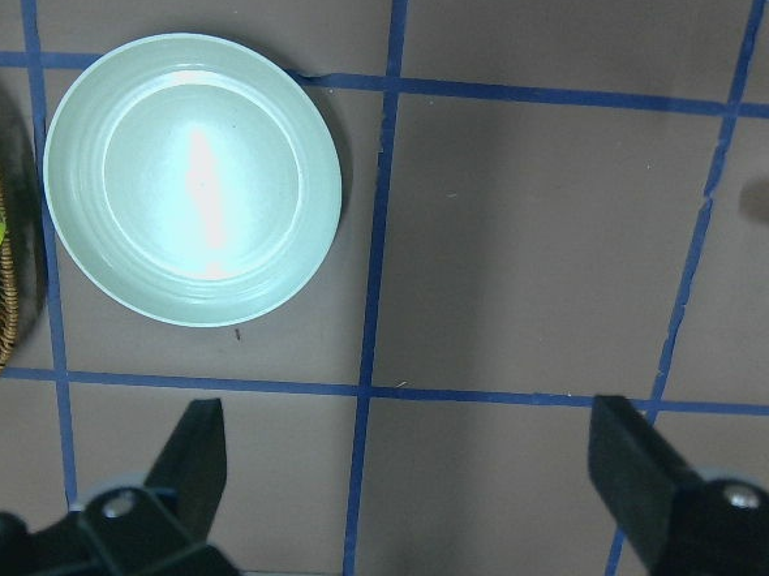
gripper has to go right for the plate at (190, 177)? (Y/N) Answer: N.
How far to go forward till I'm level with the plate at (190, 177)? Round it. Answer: 0.27 m.
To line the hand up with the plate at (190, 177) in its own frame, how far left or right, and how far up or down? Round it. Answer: Left: 0.14 m and up: 0.04 m.
